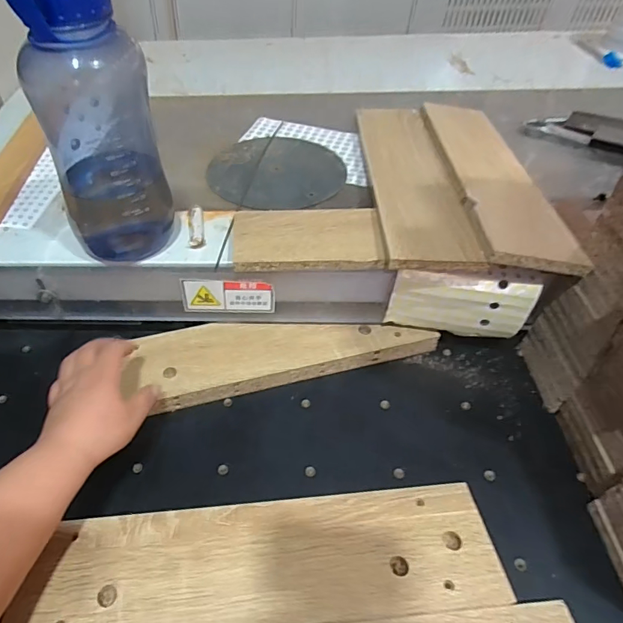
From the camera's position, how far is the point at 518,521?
411 mm

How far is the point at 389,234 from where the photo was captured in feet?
1.51

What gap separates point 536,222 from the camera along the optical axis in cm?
48.5

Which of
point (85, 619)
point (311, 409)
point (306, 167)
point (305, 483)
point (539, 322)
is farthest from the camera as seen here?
point (306, 167)

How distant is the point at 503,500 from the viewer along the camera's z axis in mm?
423

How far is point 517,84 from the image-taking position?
2.644 ft

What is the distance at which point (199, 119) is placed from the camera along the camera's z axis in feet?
2.19

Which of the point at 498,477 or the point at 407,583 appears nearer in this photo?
the point at 407,583

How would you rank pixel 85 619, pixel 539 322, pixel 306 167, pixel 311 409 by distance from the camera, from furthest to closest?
pixel 306 167 > pixel 539 322 > pixel 311 409 > pixel 85 619

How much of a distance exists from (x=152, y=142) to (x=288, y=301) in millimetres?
211

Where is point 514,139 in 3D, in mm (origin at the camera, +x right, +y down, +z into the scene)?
(269, -234, 676)

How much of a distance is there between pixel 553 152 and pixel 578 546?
483 mm

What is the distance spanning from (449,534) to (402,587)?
5.9 cm

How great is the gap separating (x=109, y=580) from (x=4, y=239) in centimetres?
38.2

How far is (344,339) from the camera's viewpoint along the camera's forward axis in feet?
1.67

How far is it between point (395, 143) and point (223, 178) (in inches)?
9.18

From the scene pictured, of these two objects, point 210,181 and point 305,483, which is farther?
point 210,181

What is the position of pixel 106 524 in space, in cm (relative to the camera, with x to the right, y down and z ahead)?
(-17.3, 17.9, 34.4)

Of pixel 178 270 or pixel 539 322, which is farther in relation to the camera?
pixel 539 322

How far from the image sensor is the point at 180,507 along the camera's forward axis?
0.37 meters

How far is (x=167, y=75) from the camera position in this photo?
2.577 ft

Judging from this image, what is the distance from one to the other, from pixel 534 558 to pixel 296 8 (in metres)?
2.14

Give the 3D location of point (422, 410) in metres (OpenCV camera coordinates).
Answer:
(0.109, 0.104, 0.483)
